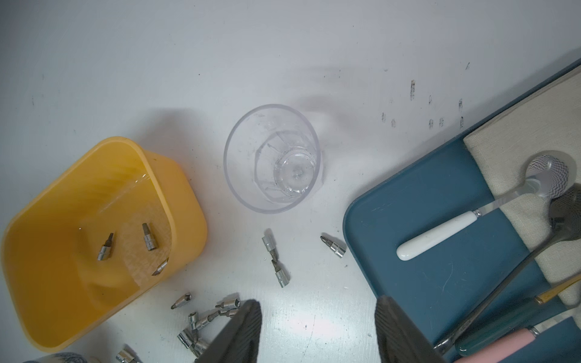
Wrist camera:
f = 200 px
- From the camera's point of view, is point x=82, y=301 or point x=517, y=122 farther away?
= point x=82, y=301
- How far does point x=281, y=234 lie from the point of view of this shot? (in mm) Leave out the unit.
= 253
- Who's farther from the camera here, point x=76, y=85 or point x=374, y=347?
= point x=76, y=85
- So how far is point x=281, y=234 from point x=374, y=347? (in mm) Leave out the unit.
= 156
